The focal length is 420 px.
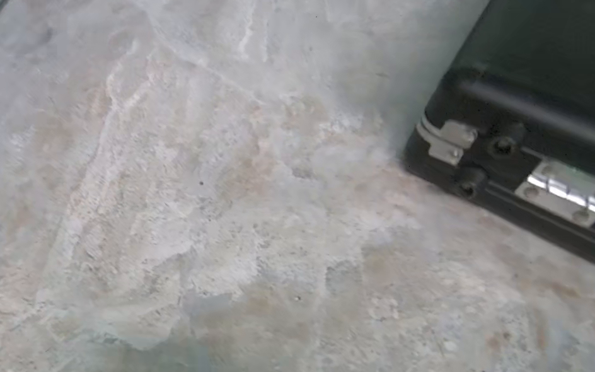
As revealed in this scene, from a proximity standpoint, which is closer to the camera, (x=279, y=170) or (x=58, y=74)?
(x=279, y=170)

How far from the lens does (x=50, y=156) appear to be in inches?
9.51

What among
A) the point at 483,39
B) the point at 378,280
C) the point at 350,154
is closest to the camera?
the point at 378,280

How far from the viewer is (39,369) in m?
0.166

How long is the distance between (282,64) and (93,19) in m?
0.162

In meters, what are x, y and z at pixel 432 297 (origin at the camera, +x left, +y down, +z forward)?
(-0.063, 0.052, 0.221)

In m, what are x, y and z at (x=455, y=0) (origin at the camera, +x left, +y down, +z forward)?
(-0.113, -0.129, 0.376)

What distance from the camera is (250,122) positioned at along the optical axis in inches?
10.92

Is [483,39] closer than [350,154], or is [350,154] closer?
[483,39]

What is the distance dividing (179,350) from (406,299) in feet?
0.366

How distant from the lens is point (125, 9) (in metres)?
0.345

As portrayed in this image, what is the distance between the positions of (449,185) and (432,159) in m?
0.017

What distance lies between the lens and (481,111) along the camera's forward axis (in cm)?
22.5

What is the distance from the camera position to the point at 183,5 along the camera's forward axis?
35.2 cm

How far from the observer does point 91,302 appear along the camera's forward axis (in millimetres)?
188

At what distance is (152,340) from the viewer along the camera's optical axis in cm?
18.3

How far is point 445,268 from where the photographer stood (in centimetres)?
23.2

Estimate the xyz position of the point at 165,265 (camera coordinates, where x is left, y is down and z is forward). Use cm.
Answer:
(6.8, 3.8, 20.7)

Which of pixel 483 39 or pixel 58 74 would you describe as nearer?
pixel 483 39

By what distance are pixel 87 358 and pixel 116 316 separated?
0.022 m

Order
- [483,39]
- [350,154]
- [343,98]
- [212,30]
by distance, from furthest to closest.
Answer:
1. [212,30]
2. [343,98]
3. [350,154]
4. [483,39]

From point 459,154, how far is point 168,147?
15.9 centimetres

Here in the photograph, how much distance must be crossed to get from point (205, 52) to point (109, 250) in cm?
16.8
